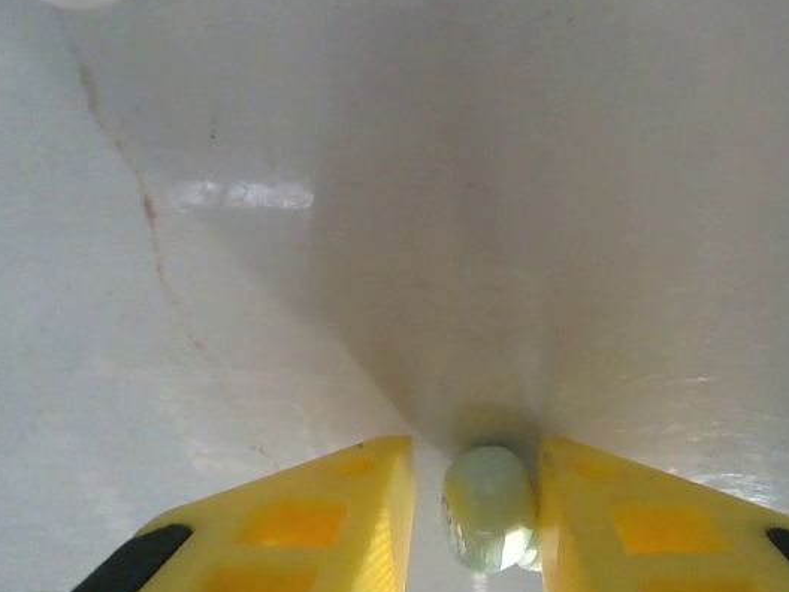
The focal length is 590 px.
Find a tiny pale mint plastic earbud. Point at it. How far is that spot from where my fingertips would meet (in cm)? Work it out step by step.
Where the fingertips would meet: pixel (476, 464), depth ≈ 9.4 cm
Tiny pale mint plastic earbud: pixel (487, 506), depth ≈ 9.0 cm
Ahead = object depth - fingertip depth = 9.0 - 9.4 = -0.4 cm
Right of the fingertips ≈ 0.2 cm
Down from the fingertips ≈ 0.5 cm
Straight-line distance = sqrt(ahead^2 + right^2 + down^2) = sqrt((-0.4)^2 + 0.2^2 + 0.5^2) = 0.7 cm
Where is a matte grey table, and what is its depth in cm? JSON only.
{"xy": [591, 165], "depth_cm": 6.6}
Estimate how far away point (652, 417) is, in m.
0.088
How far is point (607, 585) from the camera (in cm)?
5.4
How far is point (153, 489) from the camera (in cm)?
11.0
